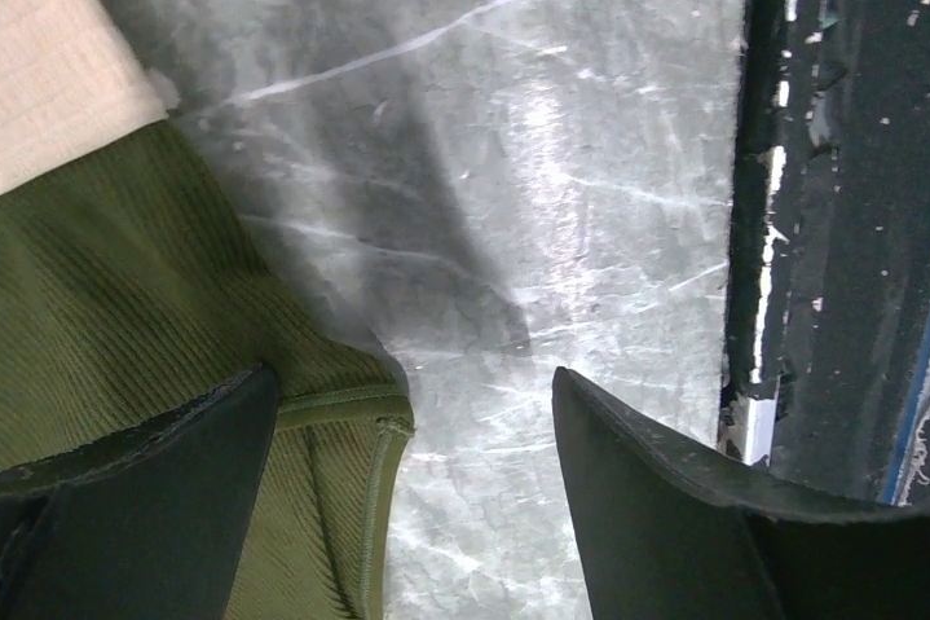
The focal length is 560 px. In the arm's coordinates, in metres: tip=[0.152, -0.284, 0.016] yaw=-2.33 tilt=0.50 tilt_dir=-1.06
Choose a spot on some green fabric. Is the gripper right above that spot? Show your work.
Green fabric: at (93, 299)
Going straight down, the gripper lands at: (410, 360)
Offset right in the picture: about -0.076 m
Offset up in the picture: about 0.025 m
Picture right, in the arm's axes = (cos(yaw), sin(yaw)) = (cos(-2.33), sin(-2.33)) = (-0.688, -0.725)
Picture up, in the arm's axes = (-sin(yaw), cos(yaw)) = (0.725, -0.688)
Move = offset right * picture right + offset up * picture up = -0.076 * (-0.688, -0.725) + 0.025 * (0.725, -0.688) = (0.070, 0.038) m
Goal = tip + move = (0.152, -0.284) + (0.070, 0.038) = (0.222, -0.246) m
Length of the move = sqrt(0.070^2 + 0.038^2) = 0.080 m
Lined up (within 0.02 m)? 0.080 >= 0.02, so no
